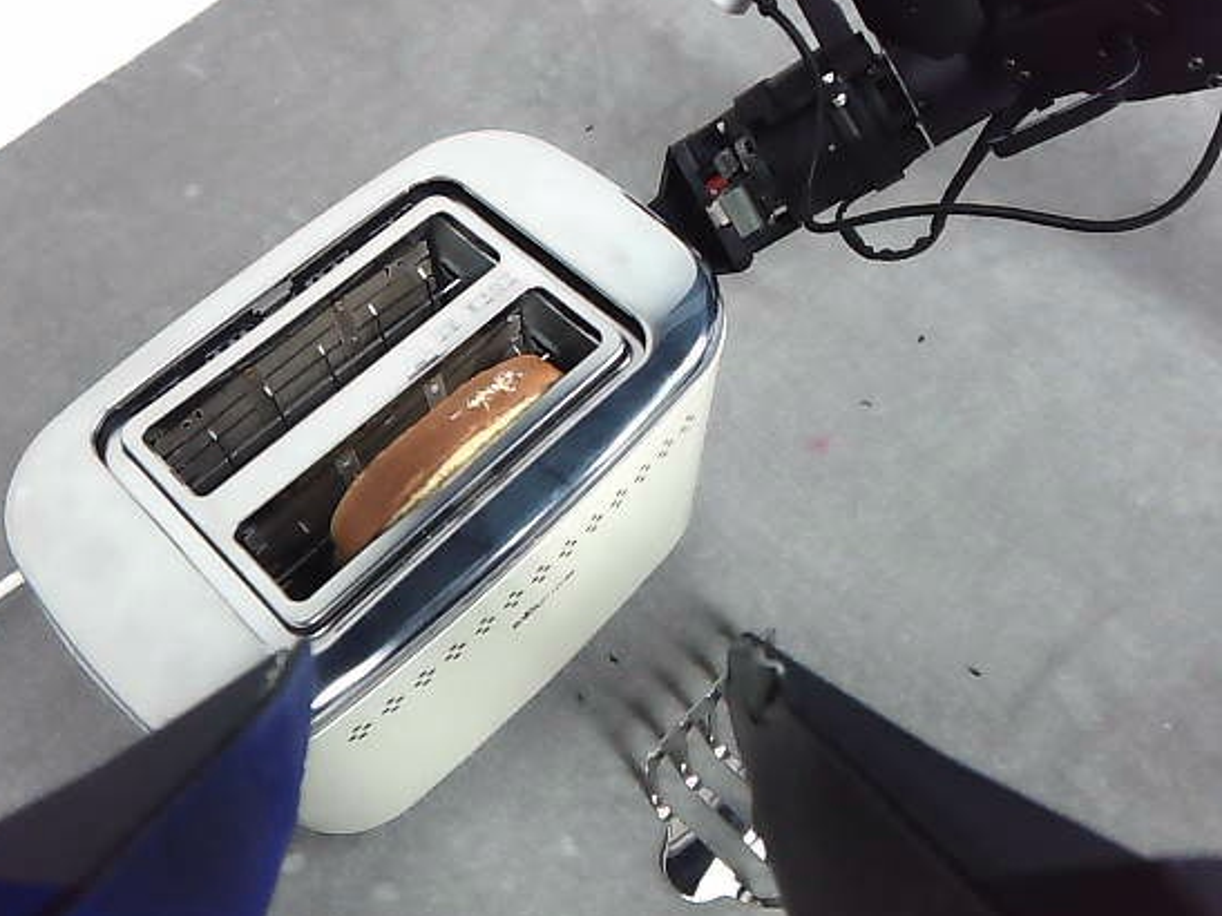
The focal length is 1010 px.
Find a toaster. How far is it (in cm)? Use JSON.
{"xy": [173, 503], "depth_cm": 34.0}
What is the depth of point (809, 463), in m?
0.530
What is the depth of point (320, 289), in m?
0.379
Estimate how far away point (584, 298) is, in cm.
37.6
